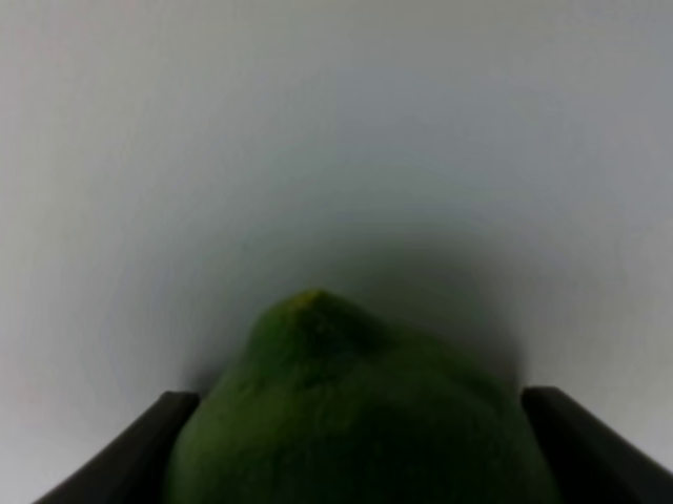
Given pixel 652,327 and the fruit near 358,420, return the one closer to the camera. fruit near 358,420
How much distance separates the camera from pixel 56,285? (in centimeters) 10.6
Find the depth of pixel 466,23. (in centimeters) 9.8
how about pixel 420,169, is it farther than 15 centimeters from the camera No.
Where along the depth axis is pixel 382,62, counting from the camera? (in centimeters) 9.8
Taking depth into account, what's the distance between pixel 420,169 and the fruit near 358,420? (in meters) 0.043
